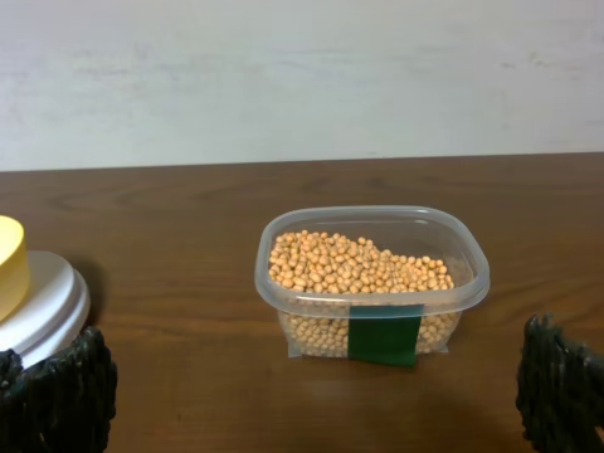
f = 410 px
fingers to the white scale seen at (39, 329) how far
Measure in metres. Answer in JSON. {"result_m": 0.269}
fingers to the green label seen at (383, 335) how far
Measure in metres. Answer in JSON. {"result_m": 0.182}
